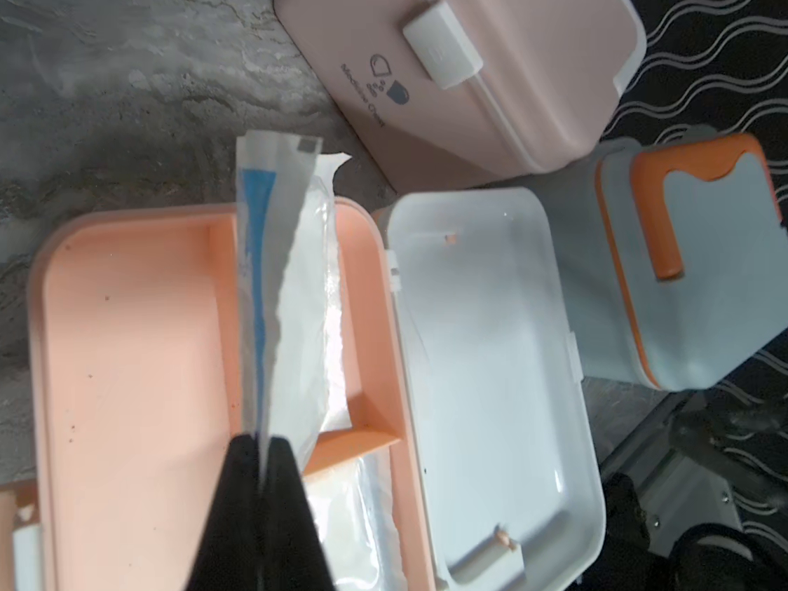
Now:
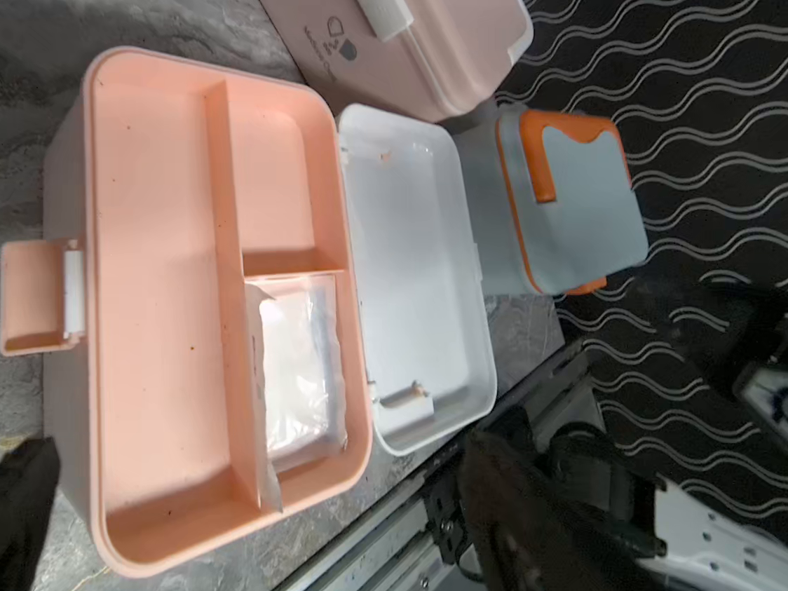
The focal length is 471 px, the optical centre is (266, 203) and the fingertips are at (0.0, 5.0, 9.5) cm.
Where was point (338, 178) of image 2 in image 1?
[388, 312]
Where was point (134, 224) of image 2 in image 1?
[118, 430]
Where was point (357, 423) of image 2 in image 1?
out of view
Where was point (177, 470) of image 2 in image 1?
out of view
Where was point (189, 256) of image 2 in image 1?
[195, 449]
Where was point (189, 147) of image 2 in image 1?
[189, 297]
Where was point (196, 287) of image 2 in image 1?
[205, 490]
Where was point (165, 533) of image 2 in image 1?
out of view
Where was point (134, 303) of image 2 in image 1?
[124, 537]
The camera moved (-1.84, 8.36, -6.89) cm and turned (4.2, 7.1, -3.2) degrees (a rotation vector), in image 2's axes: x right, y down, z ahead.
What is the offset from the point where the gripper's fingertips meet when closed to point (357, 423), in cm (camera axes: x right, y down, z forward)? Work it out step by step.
Match in image 1: out of view, so can't triangulate
Depth by eye ≈ 28.1 cm
Right of the camera ≈ 5.5 cm
Down from the camera ≈ 12.3 cm
Offset = (right, down, depth) - fingertips = (5.5, 12.3, 28.1) - (0.0, 5.0, 9.5) = (5.5, 7.3, 18.6) cm
If I closed now, would that point be between the fingertips? no
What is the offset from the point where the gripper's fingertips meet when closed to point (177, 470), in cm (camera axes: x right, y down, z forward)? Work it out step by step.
Match in image 1: out of view, so can't triangulate
Depth by eye ≈ 23.2 cm
Right of the camera ≈ -4.4 cm
Down from the camera ≈ 12.4 cm
Offset = (right, down, depth) - fingertips = (-4.4, 12.4, 23.2) - (0.0, 5.0, 9.5) = (-4.4, 7.4, 13.7) cm
If I closed now, would that point be between the fingertips? no
